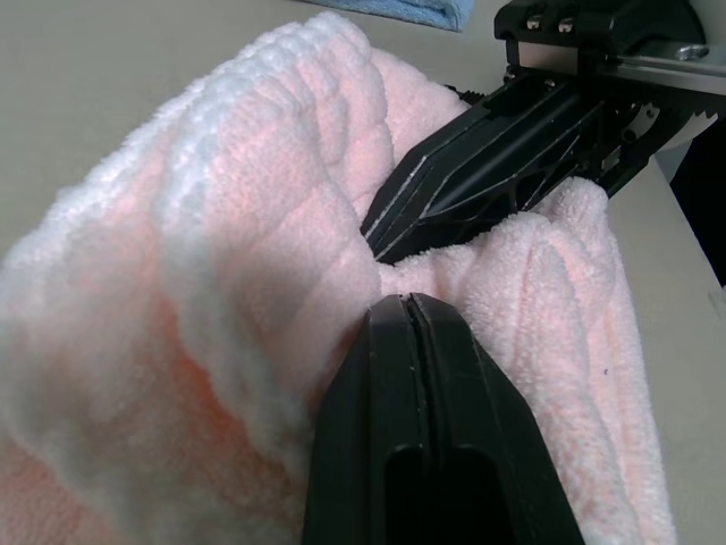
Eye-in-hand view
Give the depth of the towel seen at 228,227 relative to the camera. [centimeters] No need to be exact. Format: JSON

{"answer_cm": 7}

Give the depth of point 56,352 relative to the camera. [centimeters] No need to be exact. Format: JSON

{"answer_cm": 6}

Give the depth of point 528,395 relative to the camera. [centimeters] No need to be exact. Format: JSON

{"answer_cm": 8}

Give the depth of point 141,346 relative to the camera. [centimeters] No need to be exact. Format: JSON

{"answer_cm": 7}

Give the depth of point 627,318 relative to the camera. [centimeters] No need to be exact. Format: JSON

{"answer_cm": 10}

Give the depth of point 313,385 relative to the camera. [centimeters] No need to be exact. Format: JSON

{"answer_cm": 8}

